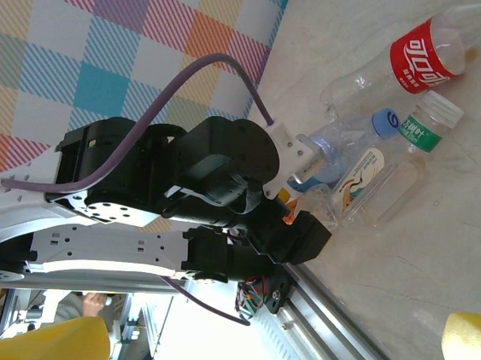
Query: Where does the red-labelled bottle @ 425,55 sit laterally compared with the fingertips, in centimeters? A rough figure will do. Don't use digits.
Result: right: fourteen centimetres
Query: up/down in my cam frame to face the red-labelled bottle @ 425,55
Result: up
Query: Compared with the jaws, is the green-labelled bottle @ 419,128 on the left or the right?
Result: right
Query: Is the green-labelled bottle @ 419,128 beyond where the jaws end up after a 20 centimetres advance along their pointing direction?
Result: yep
